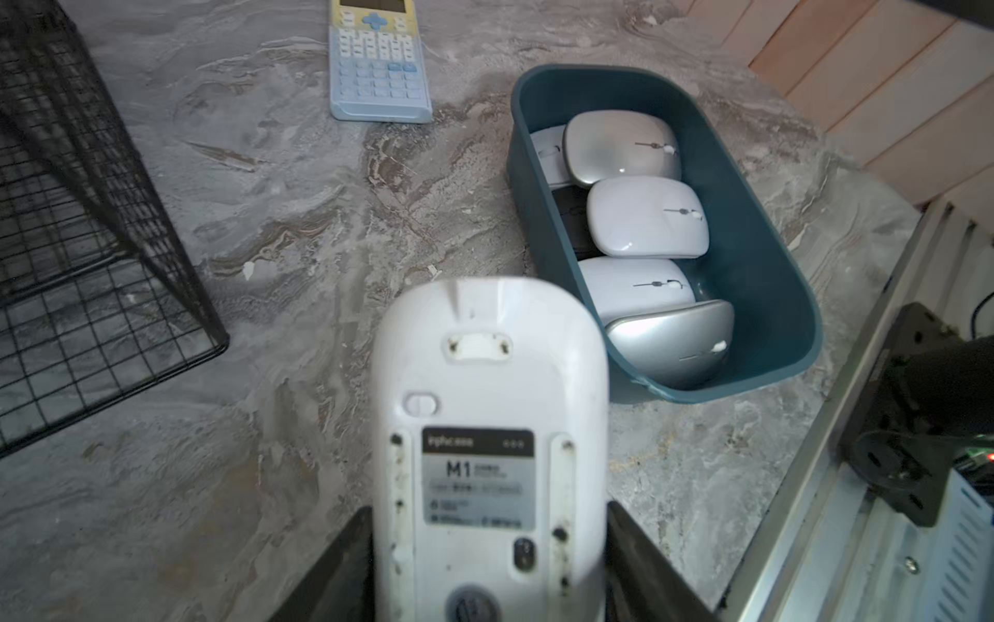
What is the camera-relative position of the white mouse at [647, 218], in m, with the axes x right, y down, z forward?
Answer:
[0.111, -0.064, 0.244]
